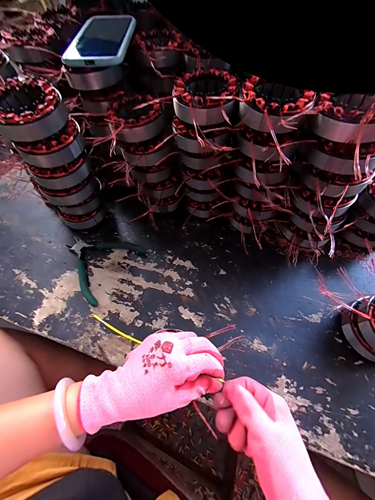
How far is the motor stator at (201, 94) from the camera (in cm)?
29.2
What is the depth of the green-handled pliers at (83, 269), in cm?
40.6
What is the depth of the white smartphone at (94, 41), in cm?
33.8
